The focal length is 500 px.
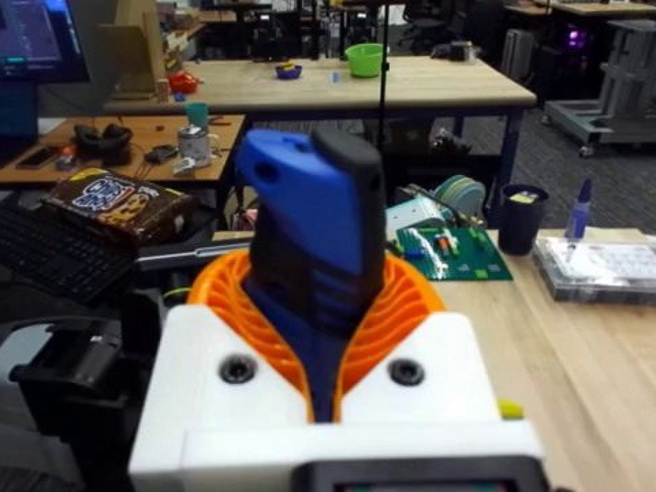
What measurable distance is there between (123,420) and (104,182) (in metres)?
0.702

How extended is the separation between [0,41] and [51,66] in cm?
15.1

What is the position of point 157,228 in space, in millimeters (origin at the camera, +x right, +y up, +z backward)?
(-291, 29, -841)

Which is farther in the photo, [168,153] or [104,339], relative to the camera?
[168,153]

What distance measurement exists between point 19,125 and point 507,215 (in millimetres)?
1565

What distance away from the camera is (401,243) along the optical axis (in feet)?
2.941

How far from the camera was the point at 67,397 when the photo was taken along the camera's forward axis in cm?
35.3

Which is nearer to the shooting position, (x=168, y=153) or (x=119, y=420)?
(x=119, y=420)

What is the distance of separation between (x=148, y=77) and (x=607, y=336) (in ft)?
6.035

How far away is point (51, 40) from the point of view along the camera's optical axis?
4.778 feet

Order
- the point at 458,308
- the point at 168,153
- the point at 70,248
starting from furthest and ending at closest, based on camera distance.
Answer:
the point at 168,153, the point at 70,248, the point at 458,308

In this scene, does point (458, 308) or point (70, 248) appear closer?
point (458, 308)

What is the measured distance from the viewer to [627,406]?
0.581 metres

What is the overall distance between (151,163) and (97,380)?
114.3 cm

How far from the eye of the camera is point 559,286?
2.449ft

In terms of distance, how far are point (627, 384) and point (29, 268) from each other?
0.899 meters

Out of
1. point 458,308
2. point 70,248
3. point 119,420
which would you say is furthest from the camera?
point 70,248

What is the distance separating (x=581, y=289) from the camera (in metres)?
0.741

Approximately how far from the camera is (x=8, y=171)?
1.366 m

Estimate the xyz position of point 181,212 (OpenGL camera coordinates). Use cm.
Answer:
(-25.8, 5.9, -86.7)

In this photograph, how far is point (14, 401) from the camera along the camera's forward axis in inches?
14.50

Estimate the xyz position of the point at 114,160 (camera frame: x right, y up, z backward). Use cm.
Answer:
(-61.1, 24.4, -140.1)

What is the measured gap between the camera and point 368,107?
6.346 feet
